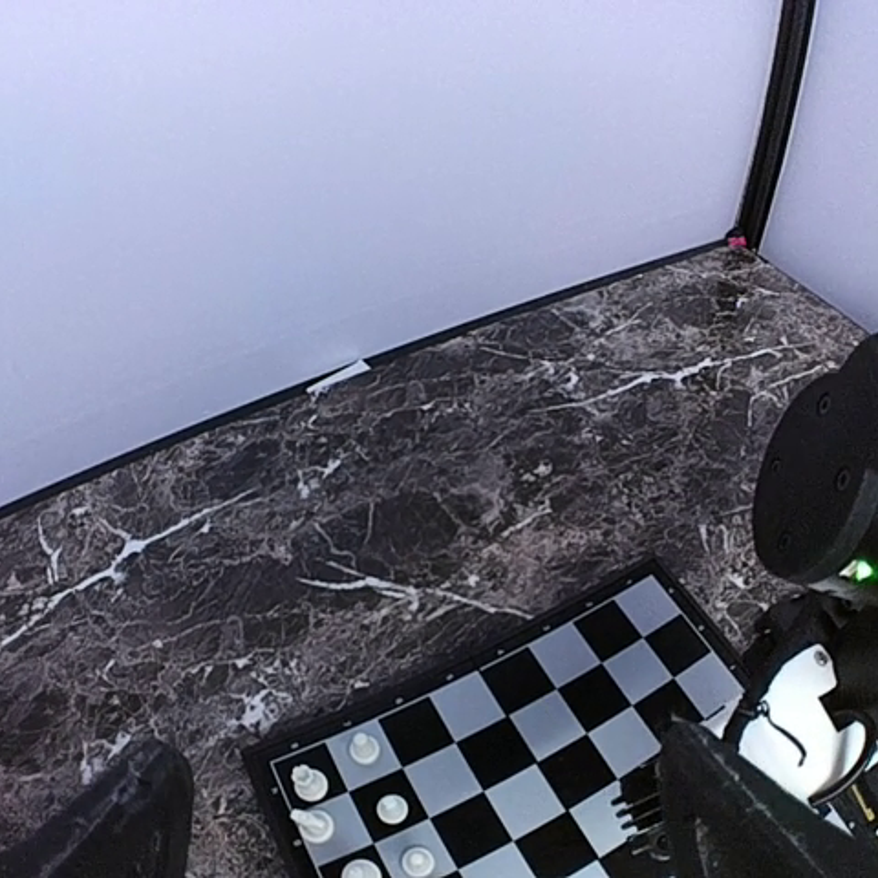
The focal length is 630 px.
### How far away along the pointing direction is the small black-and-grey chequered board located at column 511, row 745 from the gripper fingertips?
About 6.0 inches.

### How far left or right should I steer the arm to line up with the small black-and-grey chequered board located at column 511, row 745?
Right: 1.9 inches.

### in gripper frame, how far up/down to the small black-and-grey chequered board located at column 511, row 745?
Down: 7.3 inches.

